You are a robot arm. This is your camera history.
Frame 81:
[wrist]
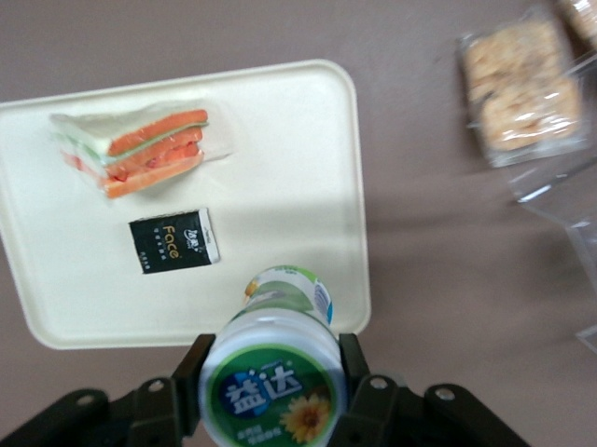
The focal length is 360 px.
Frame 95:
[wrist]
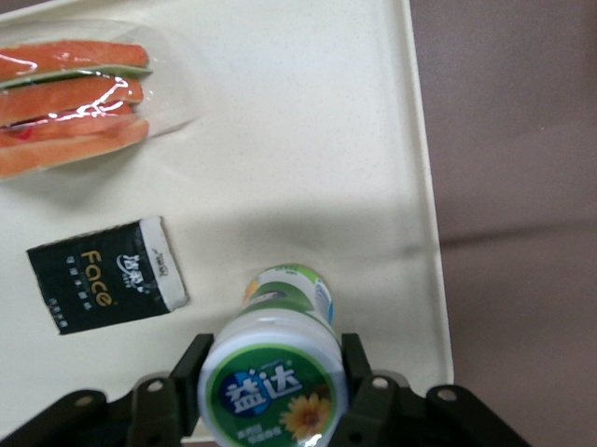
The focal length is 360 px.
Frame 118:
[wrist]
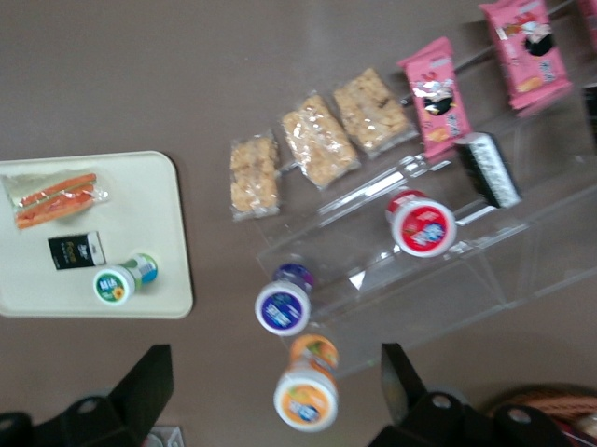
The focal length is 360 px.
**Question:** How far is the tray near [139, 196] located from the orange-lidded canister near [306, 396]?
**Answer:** about 397 mm

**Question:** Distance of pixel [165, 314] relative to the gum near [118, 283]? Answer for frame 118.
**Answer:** about 119 mm

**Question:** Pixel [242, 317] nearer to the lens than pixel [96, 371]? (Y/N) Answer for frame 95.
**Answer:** Y

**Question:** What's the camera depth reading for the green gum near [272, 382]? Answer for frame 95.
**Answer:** about 126 mm

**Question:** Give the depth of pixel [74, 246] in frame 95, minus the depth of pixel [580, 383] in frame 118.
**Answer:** -325 mm

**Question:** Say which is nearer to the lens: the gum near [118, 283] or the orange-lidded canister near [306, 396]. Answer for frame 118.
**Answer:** the orange-lidded canister

